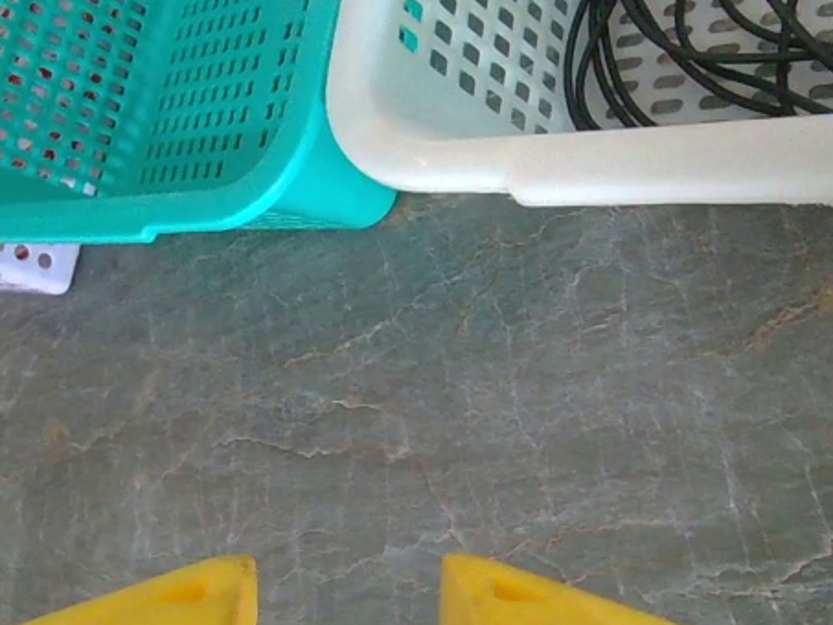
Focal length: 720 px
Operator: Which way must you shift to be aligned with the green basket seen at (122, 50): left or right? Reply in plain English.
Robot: In this image, the green basket seen at (122, 50) sits on the gripper's left.
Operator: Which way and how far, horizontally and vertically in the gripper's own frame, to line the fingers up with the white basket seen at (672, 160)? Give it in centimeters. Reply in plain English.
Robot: The alignment correction needed for the white basket seen at (672, 160) in the gripper frame is 6.5 cm right and 3.8 cm up.
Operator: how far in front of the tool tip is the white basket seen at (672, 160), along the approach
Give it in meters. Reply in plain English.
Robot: To be level with the white basket seen at (672, 160), the gripper must still advance 0.075 m.
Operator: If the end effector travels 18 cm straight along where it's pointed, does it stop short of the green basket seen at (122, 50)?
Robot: Yes.
